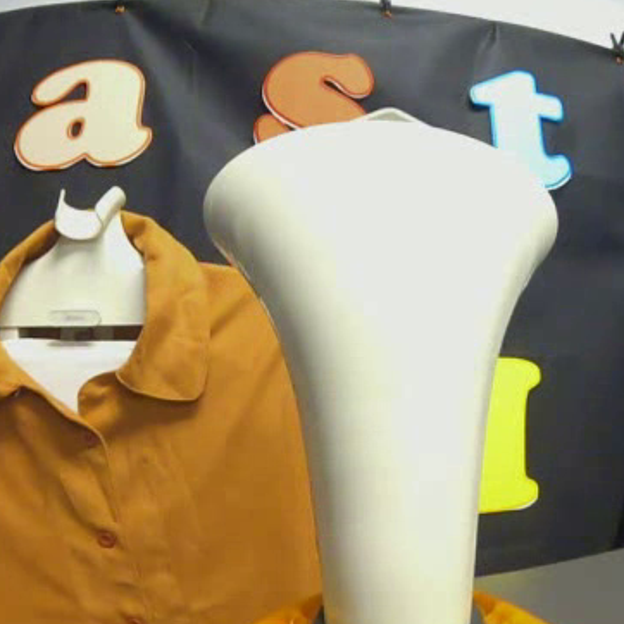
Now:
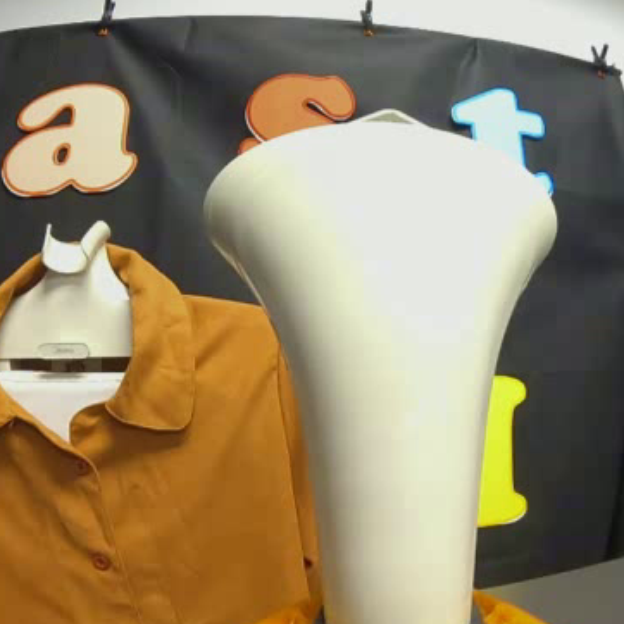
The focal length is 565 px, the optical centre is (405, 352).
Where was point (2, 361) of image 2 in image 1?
[10, 328]
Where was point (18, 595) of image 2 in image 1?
[19, 572]
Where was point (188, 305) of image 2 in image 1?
[204, 273]
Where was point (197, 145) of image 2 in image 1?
[212, 120]
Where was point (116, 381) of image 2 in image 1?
[127, 350]
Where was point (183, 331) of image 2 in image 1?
[198, 299]
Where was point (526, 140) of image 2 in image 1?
[545, 123]
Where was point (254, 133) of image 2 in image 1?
[270, 109]
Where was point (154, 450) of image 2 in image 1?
[165, 422]
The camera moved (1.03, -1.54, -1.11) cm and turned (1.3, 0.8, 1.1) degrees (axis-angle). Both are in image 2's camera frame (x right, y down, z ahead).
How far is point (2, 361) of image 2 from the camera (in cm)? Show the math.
Match in image 1: (10, 328)
Lens distortion: too large to triangulate
Depth by eye ≈ 40.4 cm
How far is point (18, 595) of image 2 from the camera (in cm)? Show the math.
Match in image 1: (19, 572)
Lens distortion: too large to triangulate
Depth by eye ≈ 36.8 cm
